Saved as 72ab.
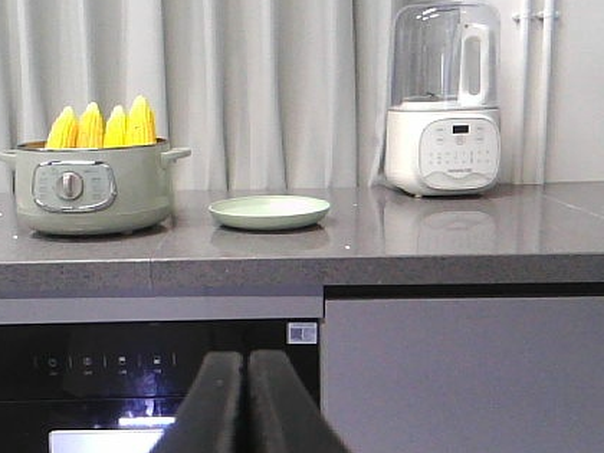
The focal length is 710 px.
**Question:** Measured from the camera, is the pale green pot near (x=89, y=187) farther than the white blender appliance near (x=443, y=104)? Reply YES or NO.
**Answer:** NO

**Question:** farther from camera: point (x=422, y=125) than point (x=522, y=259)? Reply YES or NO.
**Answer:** YES

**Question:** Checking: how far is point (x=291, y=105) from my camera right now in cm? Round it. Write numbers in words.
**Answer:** one hundred fifty-two centimetres

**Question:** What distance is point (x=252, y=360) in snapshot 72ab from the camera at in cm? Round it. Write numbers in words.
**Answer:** twelve centimetres

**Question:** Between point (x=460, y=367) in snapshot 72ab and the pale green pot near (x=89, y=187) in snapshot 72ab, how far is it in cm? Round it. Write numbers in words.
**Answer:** fifty-six centimetres

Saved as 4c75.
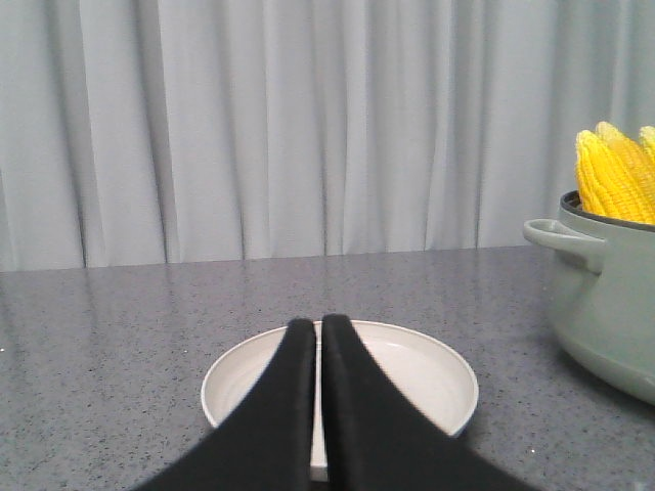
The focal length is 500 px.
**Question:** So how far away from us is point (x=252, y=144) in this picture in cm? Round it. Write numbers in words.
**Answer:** seventy-seven centimetres

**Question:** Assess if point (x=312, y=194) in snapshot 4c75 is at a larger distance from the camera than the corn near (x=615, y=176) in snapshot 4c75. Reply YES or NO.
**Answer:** YES

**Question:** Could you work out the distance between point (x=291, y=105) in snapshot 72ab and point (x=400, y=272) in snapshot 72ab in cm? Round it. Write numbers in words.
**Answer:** sixty-eight centimetres

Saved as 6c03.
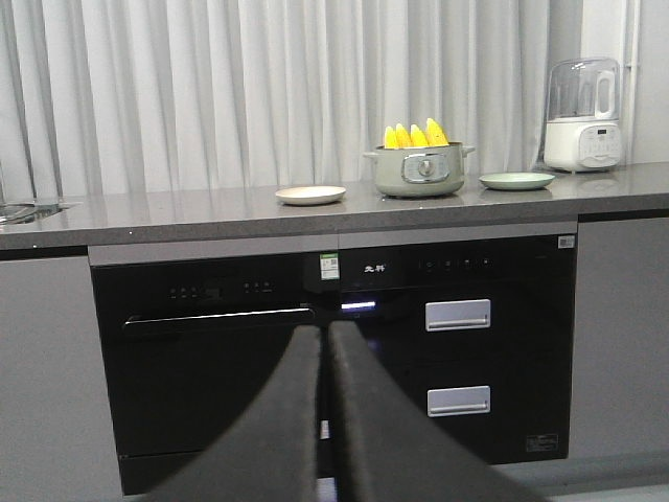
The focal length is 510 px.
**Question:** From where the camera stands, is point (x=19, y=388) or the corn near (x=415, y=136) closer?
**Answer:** point (x=19, y=388)

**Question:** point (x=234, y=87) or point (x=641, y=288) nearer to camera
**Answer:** point (x=641, y=288)

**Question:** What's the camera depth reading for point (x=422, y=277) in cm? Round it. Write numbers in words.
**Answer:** one hundred twenty-seven centimetres

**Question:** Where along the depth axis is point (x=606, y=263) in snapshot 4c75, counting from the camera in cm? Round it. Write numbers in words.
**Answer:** thirty-five centimetres

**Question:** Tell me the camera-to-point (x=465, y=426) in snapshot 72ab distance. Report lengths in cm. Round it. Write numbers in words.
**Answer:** ninety-nine centimetres

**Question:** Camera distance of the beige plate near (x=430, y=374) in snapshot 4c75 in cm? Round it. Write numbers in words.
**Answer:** thirty-nine centimetres

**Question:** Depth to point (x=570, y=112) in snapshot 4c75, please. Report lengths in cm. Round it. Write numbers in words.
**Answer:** seventy-eight centimetres

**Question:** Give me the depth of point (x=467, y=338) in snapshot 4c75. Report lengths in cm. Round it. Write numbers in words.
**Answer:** forty-eight centimetres

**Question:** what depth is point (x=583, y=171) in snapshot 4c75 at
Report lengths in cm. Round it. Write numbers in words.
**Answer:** forty-four centimetres

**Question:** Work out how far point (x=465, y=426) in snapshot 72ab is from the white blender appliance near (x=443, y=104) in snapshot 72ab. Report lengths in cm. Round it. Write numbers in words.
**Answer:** sixty-two centimetres

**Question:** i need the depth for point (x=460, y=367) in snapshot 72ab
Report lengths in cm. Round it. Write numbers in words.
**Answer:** ninety-seven centimetres

